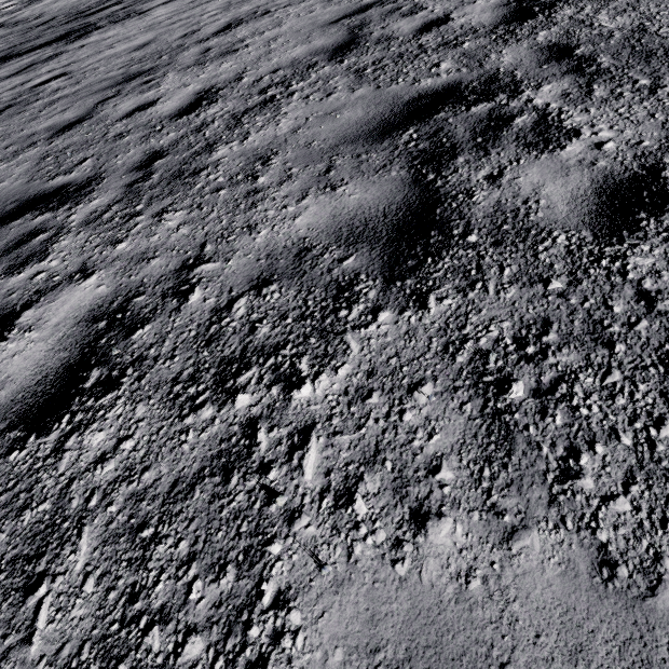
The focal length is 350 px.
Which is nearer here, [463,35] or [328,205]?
[328,205]

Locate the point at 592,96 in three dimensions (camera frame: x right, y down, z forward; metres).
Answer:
(1.95, -1.80, 2.62)

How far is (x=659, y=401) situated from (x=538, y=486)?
564 millimetres

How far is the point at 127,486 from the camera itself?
1478 mm

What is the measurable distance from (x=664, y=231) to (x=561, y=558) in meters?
1.66

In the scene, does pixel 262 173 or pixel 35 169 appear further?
pixel 35 169

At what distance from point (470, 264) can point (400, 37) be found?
14.0 ft

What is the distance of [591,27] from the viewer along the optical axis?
11.1 feet

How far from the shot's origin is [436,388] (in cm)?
148

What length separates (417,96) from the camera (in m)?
3.25

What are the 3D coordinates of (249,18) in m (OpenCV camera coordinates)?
(-1.74, -6.46, 6.99)

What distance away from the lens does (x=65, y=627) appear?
1.21 metres

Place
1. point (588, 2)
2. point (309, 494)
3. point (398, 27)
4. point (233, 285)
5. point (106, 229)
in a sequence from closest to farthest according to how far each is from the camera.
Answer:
1. point (309, 494)
2. point (233, 285)
3. point (106, 229)
4. point (588, 2)
5. point (398, 27)

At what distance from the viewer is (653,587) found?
99cm

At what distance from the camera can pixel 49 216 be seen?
10.7 ft

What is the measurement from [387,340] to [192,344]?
1.07 meters

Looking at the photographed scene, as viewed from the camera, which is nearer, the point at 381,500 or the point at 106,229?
the point at 381,500

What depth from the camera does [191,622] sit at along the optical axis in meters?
1.15

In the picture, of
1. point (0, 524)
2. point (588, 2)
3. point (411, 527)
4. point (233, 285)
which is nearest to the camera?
point (411, 527)

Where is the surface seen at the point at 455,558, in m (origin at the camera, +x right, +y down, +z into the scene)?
(0.39, 0.72, 1.12)

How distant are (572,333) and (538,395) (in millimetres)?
351

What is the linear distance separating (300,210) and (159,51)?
24.1 feet

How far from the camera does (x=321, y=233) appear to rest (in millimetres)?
2287
